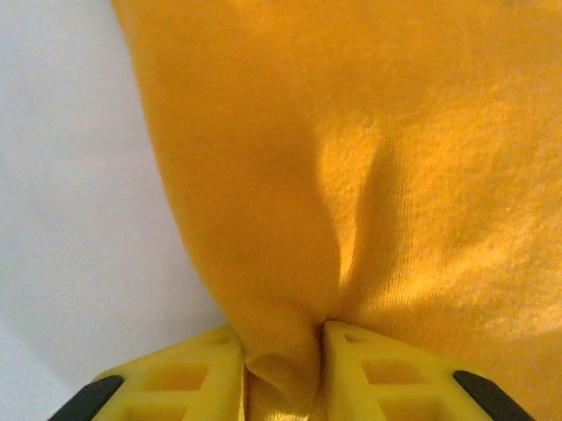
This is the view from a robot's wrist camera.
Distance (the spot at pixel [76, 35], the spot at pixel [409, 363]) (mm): 109
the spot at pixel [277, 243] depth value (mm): 82
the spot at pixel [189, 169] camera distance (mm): 81
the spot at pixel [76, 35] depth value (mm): 86
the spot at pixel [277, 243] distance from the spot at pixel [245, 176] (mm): 18
